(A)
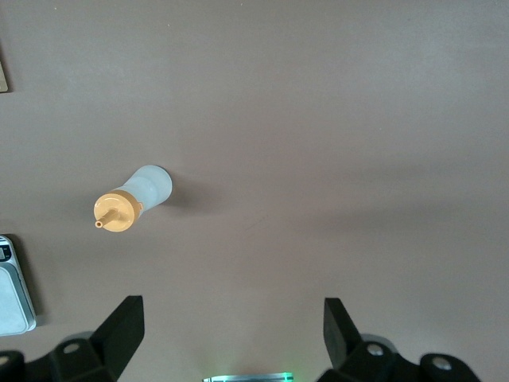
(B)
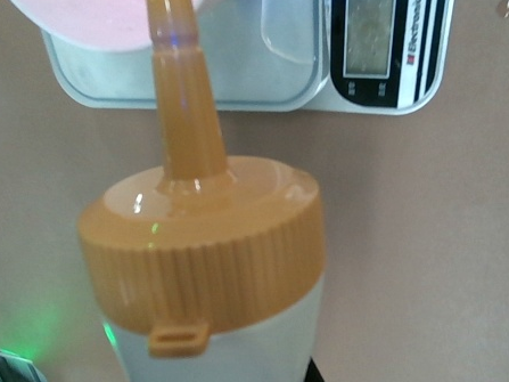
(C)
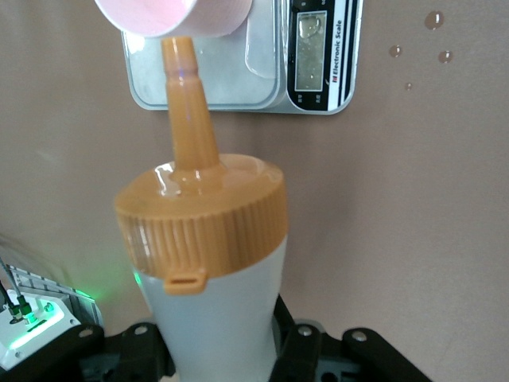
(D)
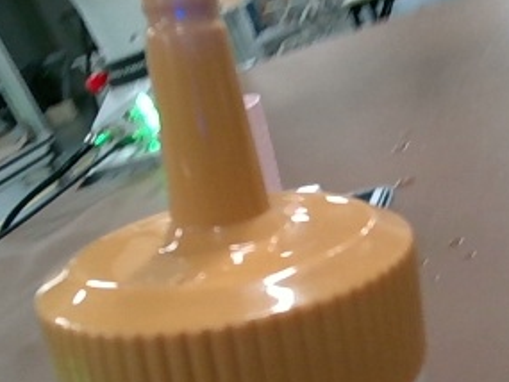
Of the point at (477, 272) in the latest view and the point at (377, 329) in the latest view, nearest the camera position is the point at (377, 329) in the latest view.
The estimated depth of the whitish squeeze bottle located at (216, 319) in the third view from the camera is 9 cm.
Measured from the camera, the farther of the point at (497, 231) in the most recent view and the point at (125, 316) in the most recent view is the point at (497, 231) in the most recent view.
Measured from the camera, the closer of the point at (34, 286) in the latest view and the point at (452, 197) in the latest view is the point at (452, 197) in the latest view.
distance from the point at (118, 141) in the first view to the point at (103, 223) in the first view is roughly 20 cm
